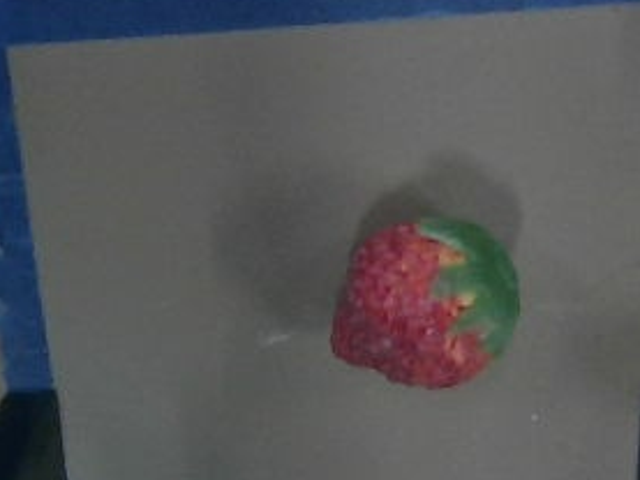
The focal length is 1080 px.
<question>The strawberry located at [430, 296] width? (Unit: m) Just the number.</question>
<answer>0.031</answer>
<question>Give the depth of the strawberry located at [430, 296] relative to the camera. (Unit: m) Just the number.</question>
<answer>0.189</answer>
